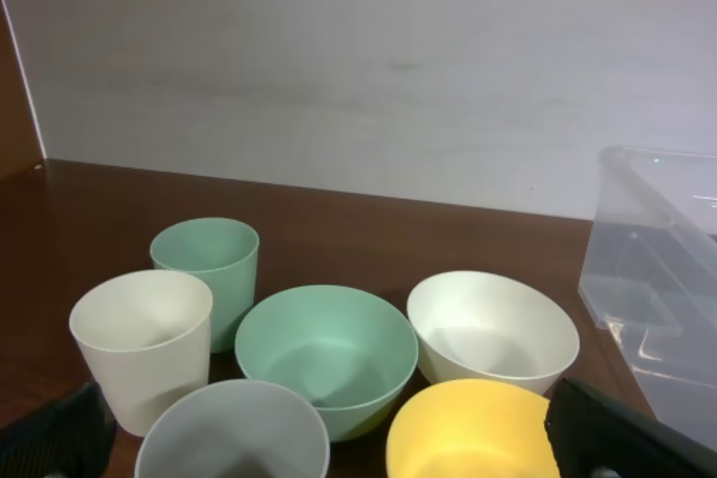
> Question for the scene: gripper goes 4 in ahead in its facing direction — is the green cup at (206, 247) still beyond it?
Yes.
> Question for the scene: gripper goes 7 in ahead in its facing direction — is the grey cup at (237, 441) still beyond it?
No.
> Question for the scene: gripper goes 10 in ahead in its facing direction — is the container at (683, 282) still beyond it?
No.
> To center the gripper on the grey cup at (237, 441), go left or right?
Left, that's it.
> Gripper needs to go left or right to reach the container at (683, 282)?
Right for the container at (683, 282).
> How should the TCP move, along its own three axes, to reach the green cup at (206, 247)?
Move the gripper 4.1 in to the left, 3.7 in down and 10.2 in forward.
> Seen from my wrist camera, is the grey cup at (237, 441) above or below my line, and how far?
Looks like 4.6 in down.
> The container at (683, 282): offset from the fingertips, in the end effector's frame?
In the tool frame, the offset from the fingertips to the container at (683, 282) is 8.5 in to the right, 2.9 in down and 6.8 in forward.
